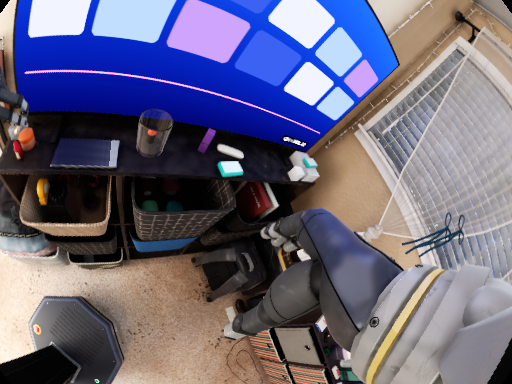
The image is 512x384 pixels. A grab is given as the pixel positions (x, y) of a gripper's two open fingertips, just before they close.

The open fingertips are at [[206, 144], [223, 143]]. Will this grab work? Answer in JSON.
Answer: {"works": false, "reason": "slips"}

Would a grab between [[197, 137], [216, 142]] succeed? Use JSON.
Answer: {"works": true}

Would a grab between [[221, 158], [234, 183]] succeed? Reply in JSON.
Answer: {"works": true}

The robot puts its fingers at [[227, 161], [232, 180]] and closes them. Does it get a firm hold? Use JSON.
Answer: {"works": true}

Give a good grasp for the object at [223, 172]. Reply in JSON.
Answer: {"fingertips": [[216, 162], [240, 179]]}

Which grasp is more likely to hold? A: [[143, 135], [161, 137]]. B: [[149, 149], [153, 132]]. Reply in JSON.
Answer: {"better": "B", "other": "too_narrow"}

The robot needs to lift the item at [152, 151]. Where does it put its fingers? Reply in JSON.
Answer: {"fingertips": [[134, 133], [170, 140]]}

